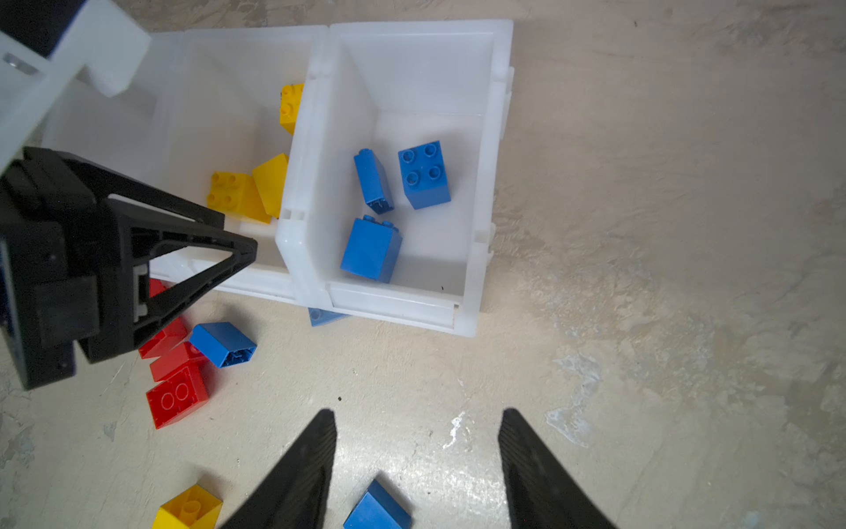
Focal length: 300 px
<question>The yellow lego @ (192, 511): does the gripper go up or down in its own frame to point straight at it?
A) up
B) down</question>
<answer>B</answer>
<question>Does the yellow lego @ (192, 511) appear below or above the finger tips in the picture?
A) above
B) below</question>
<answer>B</answer>
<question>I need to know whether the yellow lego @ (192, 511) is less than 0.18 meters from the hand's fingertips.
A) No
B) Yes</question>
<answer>A</answer>
